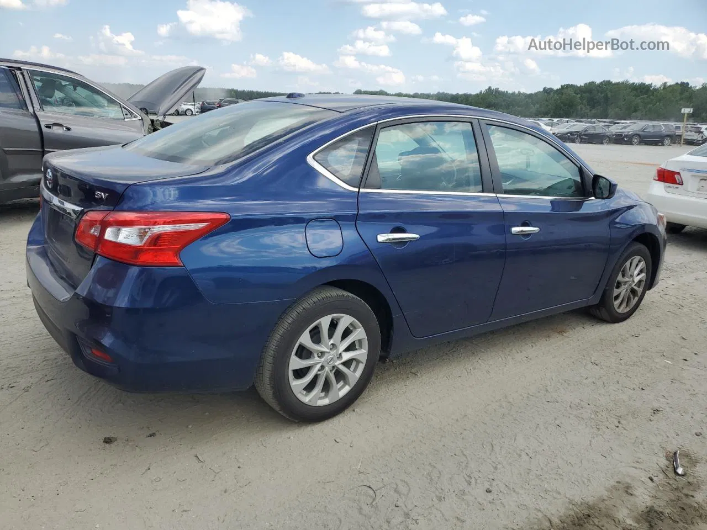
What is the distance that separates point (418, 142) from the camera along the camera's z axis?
3.31m

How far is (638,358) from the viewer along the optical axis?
4109mm

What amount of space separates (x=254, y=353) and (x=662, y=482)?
1.98 meters

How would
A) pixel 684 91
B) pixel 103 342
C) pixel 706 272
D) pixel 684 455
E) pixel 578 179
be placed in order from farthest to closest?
pixel 684 91 → pixel 706 272 → pixel 578 179 → pixel 684 455 → pixel 103 342

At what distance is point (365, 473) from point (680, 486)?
1455mm

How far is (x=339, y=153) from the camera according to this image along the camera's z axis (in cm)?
298

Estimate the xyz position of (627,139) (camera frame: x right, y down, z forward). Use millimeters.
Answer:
(16748, -7690, 36656)

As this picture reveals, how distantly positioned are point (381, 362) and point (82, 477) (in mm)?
1574

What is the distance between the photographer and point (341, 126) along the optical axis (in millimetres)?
3023

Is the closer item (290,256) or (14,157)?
(290,256)

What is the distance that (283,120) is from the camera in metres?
3.23

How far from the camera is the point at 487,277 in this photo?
350 cm

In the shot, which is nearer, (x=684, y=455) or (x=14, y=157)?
(x=684, y=455)

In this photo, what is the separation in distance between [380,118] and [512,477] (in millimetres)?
1894

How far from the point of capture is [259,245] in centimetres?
259

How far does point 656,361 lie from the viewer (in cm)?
408

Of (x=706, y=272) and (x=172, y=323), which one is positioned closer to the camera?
(x=172, y=323)

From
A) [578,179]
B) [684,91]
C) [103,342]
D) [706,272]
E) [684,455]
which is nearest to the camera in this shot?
[103,342]

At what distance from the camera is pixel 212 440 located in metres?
2.89

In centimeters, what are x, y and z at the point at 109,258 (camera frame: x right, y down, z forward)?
(-100, -3, 245)

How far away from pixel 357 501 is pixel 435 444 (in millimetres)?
587

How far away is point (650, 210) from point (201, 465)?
3.80 m

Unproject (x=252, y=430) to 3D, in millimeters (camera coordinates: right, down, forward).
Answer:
(-505, 824, 2982)
